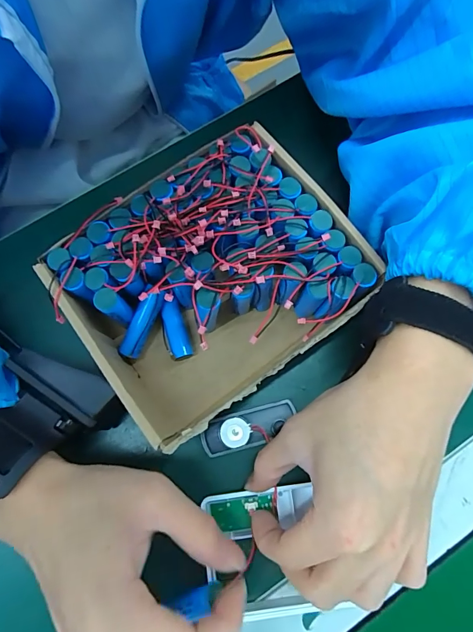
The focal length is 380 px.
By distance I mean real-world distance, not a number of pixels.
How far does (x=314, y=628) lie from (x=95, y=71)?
41.4 centimetres

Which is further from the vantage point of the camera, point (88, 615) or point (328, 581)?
point (328, 581)

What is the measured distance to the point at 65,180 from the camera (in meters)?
0.361

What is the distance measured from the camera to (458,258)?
183 mm

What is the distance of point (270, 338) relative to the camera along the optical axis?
0.265 meters

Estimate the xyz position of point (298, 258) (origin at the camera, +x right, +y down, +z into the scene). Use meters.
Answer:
(0.037, -0.034, 0.228)

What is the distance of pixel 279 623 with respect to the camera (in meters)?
0.227

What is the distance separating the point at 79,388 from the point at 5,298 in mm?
111

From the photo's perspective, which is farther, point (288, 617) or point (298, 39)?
point (298, 39)

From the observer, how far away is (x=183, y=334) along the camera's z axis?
25.7 centimetres

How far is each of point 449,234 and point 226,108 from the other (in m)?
0.365

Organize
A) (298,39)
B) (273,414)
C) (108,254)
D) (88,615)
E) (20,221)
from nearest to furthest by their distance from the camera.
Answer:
(88,615), (108,254), (273,414), (298,39), (20,221)

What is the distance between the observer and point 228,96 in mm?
459

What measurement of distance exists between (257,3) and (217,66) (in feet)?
0.577

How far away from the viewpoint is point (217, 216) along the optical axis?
0.747 feet

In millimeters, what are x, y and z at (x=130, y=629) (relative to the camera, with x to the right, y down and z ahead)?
(-43, 127, 156)

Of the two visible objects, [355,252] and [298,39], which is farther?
[298,39]

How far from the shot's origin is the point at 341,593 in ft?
0.603

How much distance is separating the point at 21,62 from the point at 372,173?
0.228 meters

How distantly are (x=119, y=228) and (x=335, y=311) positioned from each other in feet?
0.449

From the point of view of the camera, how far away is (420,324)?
0.185 m

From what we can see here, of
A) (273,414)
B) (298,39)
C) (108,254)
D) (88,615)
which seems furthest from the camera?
(298,39)

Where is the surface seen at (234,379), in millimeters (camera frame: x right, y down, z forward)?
(-2, 42, 257)
